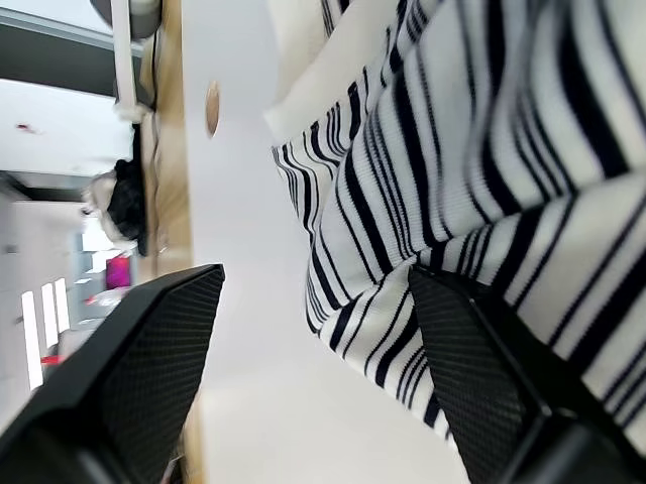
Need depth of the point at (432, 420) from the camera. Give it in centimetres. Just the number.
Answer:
9.5
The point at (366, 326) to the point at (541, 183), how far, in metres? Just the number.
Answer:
0.071
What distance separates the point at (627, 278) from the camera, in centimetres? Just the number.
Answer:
6.3
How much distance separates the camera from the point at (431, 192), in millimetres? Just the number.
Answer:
89
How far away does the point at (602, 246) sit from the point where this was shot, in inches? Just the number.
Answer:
2.6
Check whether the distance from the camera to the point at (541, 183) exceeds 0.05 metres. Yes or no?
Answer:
Yes.
